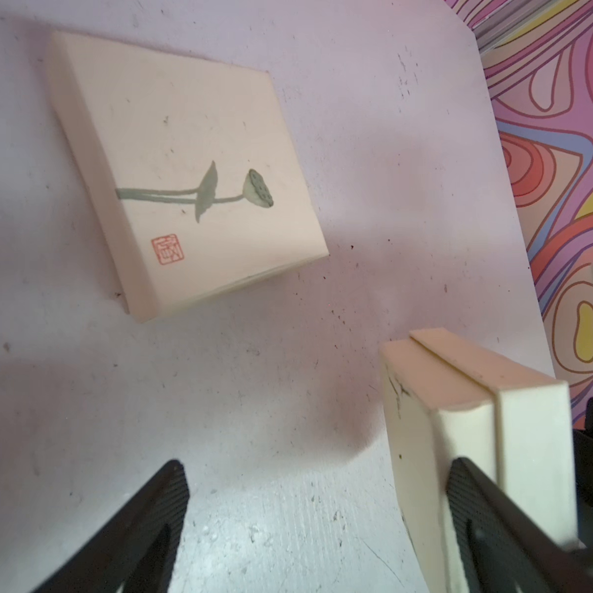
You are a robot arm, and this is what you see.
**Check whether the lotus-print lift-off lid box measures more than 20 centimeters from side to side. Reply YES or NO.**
NO

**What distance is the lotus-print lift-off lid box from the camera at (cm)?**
around 12.1 centimeters

